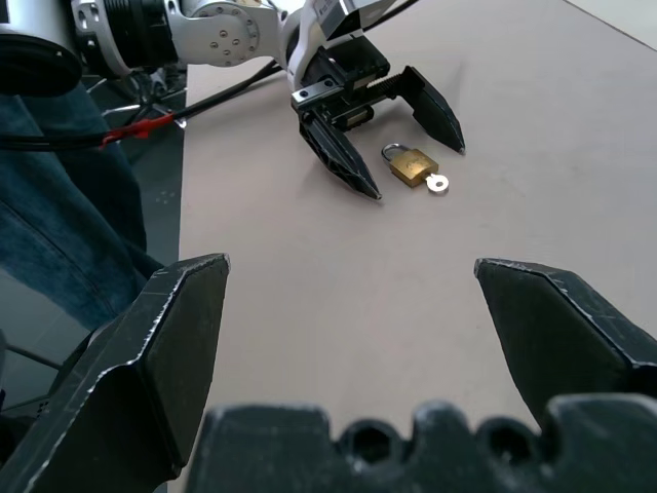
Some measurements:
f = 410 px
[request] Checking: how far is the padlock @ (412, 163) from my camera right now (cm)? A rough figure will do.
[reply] About 27 centimetres
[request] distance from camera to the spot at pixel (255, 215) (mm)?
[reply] About 280 millimetres
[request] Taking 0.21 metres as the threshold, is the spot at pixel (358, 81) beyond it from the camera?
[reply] Yep
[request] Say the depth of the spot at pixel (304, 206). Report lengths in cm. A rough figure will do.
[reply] About 28 centimetres
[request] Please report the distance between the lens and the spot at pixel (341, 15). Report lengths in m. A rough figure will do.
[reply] About 0.24 metres
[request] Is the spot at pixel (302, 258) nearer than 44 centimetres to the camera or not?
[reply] Yep
